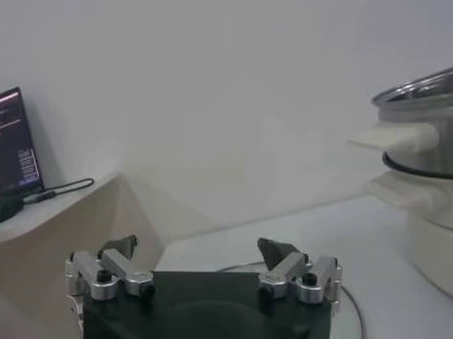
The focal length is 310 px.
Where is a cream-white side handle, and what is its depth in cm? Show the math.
Pixel: (413, 137)
Edges: (356, 136), (438, 138)
Span in the image = √((438 − 356)² + (138 − 136)²) = 82 px
Physical span ≈ 7.4 cm
Distance = focal length × physical span ÷ span in the image = 310 × 7.4 ÷ 82 = 28.0 cm
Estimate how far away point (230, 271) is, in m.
0.533
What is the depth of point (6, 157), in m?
0.747
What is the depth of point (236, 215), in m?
0.705
